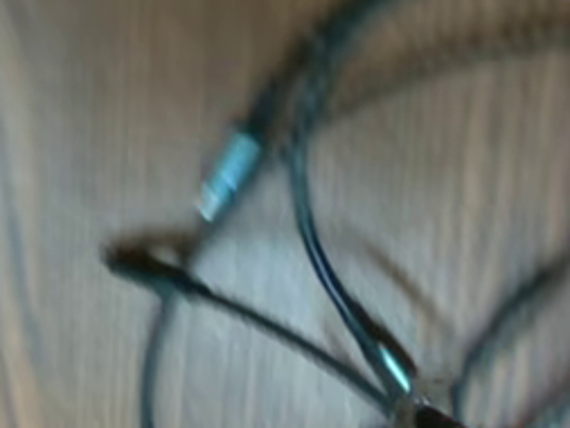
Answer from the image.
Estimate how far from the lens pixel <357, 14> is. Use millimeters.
Around 226 millimeters.
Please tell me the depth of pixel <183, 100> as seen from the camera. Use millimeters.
227 millimeters.
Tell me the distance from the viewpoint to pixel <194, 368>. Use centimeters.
About 25.0 centimeters from the camera.
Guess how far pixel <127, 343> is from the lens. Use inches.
Its depth is about 9.7 inches.
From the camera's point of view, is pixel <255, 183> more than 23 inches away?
nope
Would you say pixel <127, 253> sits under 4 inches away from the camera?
nope
